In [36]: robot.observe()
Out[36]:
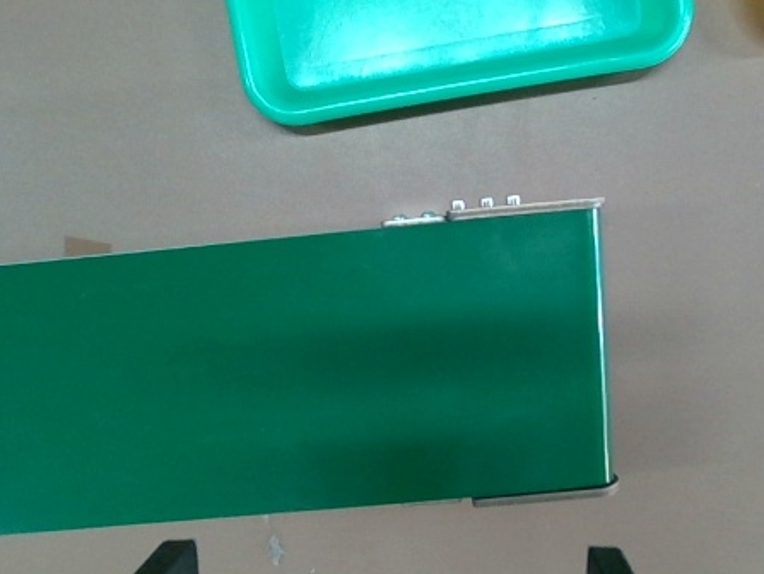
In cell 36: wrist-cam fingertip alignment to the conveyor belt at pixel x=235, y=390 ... 97 millimetres left, then 2 millimetres up
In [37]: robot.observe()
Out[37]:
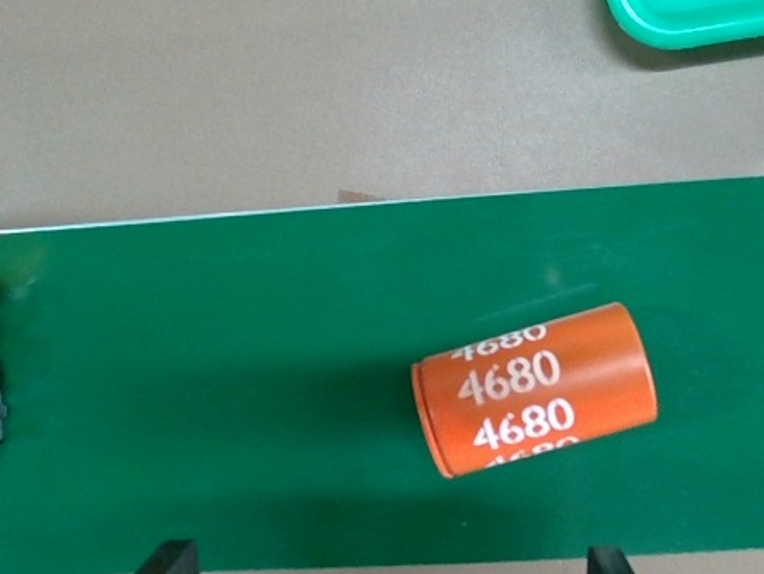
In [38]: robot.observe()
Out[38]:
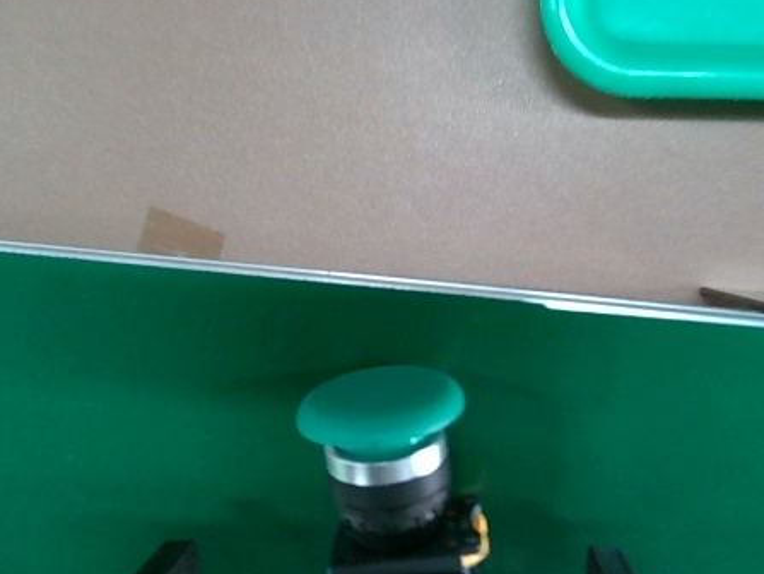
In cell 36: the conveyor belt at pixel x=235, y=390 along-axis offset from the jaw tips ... 189 millimetres
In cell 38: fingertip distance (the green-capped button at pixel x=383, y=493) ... 24 millimetres
